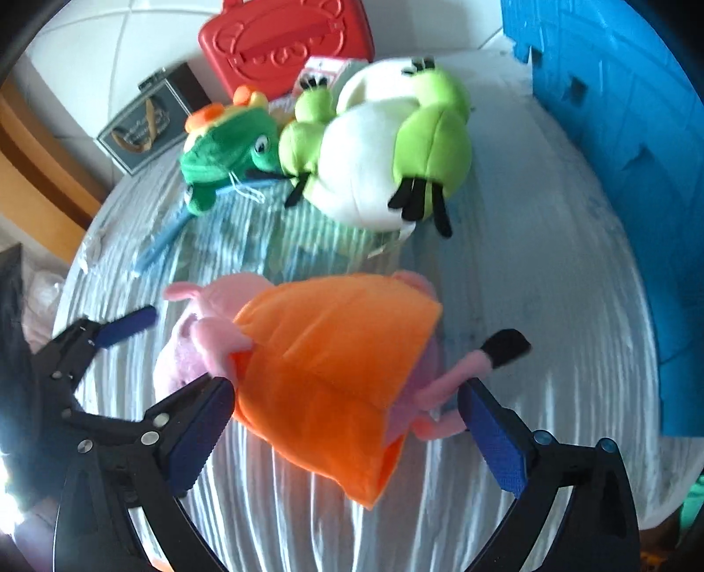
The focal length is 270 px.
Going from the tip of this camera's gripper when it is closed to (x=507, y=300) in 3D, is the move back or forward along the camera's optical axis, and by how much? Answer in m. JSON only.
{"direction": "forward", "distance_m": 0.036}

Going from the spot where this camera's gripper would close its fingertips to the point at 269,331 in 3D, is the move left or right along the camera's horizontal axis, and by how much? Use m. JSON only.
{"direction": "left", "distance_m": 0.035}

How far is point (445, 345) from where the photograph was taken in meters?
0.166

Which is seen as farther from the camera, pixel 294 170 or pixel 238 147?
pixel 238 147

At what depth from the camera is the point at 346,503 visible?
0.139m

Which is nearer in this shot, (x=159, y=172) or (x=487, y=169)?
(x=487, y=169)

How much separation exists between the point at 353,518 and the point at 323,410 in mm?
103

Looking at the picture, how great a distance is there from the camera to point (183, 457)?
6.0 cm

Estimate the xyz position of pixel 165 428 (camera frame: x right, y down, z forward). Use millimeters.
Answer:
(-57, 41, 64)

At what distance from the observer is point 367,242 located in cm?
21.3

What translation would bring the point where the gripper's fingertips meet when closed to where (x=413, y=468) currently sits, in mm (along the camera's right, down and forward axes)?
(40, 67, 10)

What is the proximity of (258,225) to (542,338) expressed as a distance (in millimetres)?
266

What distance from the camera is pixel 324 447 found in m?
0.098

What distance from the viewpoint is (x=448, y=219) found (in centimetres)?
13.0

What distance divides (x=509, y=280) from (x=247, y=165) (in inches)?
10.43

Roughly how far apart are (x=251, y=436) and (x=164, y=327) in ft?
0.507

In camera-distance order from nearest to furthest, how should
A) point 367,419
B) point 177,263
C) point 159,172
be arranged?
point 367,419
point 177,263
point 159,172

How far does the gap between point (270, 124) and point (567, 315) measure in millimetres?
323

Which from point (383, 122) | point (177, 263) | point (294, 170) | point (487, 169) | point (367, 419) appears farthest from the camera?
point (177, 263)

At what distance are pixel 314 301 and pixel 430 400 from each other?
68 millimetres

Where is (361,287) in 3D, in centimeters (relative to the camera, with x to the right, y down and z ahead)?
(0.7, -0.6, 12.5)

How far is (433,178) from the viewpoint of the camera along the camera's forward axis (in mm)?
129

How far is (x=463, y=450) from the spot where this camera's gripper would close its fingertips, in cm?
9.0

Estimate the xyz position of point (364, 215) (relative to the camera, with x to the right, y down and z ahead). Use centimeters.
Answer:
(1.1, -5.3, 16.2)

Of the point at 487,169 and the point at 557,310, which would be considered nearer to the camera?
the point at 557,310

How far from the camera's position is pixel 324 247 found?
0.221m

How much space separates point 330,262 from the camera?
0.701ft
